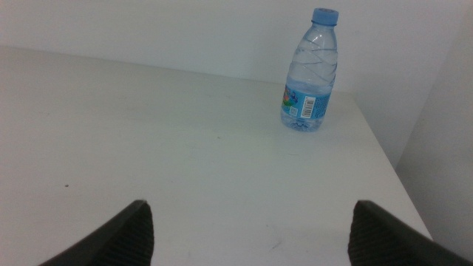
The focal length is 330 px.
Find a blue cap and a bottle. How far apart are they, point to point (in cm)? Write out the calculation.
Blue cap: pixel (324, 17), depth ≈ 42.1 cm
Bottle: pixel (311, 74), depth ≈ 44.7 cm
Gap in the image plane ≈ 6.8 cm
Depth gap = 44.7 - 42.1 = 2.6 cm
Total distance = sqrt(gap in the image plane^2 + depth gap^2) = sqrt(6.8^2 + 2.6^2) = 7.3 cm
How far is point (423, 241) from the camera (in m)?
0.09
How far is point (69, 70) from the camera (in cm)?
56.1
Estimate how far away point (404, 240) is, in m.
0.09
